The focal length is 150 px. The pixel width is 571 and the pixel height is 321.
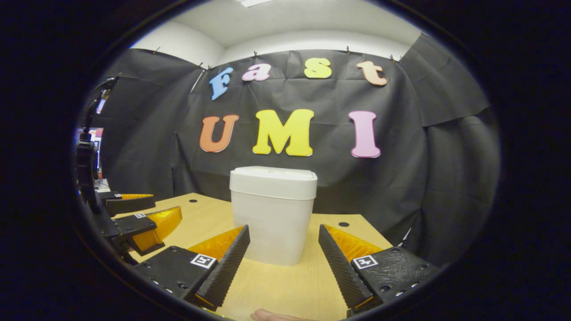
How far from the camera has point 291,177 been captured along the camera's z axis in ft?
0.93

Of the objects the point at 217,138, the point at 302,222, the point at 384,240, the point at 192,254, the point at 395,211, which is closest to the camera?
the point at 192,254

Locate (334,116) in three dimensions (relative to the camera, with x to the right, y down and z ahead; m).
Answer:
(0.264, -0.308, 0.718)

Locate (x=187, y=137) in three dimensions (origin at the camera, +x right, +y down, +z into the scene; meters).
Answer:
(-0.753, -0.236, 0.865)

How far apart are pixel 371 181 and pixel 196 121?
1257 mm

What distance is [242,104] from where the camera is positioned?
2.760 feet

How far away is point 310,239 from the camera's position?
0.48 metres

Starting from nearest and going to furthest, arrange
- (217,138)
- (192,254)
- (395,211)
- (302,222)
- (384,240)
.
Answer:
1. (192,254)
2. (302,222)
3. (384,240)
4. (395,211)
5. (217,138)

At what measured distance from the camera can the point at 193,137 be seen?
868 millimetres

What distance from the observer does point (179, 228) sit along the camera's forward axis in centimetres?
39.2

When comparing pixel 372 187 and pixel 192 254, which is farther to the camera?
pixel 372 187

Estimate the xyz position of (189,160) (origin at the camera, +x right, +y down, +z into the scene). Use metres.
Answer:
(-0.707, -0.040, 0.859)

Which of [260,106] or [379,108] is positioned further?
[260,106]

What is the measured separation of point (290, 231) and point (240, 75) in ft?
3.86

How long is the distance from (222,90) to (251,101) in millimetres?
324

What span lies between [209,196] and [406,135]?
1338mm

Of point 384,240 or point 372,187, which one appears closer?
point 384,240

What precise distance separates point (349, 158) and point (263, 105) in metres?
0.62

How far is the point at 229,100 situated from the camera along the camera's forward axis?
2.815 ft

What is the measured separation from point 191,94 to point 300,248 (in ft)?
4.59

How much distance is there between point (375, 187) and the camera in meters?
0.67

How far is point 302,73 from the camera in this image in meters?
0.76

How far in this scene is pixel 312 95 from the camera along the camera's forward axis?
0.75 m
